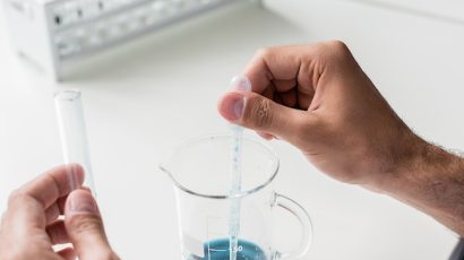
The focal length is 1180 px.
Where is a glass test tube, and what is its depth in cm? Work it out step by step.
Position in the image: (74, 133)
Edges: (65, 91), (93, 195)
Span in the image = sqrt((93 - 65)^2 + (195 - 91)^2) = 108 px
True span: about 6.8 cm
Distance = focal length * true span / span in the image = 1180 * 6.8 / 108 = 74.3 cm
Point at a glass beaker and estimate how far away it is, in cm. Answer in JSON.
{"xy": [215, 215], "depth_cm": 78.9}
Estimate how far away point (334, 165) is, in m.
0.842
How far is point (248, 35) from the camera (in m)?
1.134
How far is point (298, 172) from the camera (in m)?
0.924
